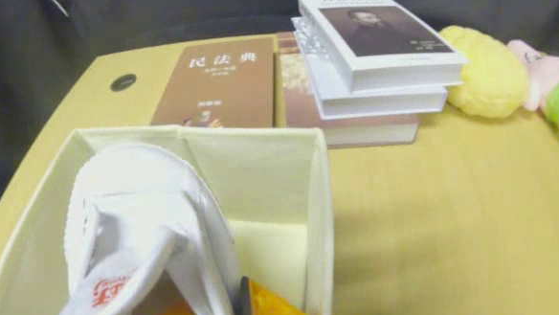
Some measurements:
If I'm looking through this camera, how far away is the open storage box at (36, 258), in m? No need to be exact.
0.16m
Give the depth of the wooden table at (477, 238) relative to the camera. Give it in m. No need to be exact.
0.30m
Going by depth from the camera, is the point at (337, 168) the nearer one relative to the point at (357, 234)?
no
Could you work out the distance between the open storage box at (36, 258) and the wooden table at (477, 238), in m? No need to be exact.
0.42m
